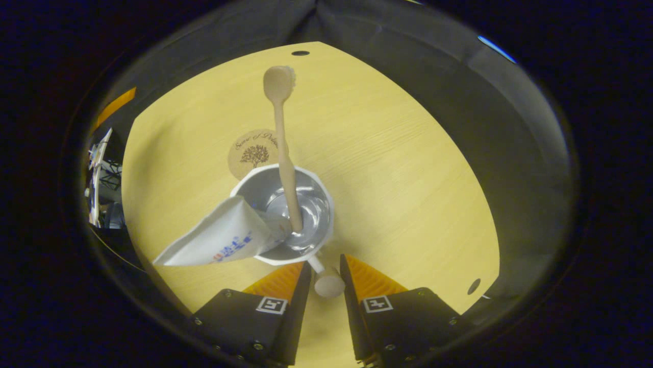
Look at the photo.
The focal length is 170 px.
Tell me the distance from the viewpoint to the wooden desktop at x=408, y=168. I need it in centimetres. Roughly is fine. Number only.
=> 26
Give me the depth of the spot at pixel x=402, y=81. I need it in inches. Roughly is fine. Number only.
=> 14
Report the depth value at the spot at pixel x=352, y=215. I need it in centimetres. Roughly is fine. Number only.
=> 23
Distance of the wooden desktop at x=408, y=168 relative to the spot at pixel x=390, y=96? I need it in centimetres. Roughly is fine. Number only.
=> 22
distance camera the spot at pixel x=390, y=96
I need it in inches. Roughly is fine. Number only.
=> 12
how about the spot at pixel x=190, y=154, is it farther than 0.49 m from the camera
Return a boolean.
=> False
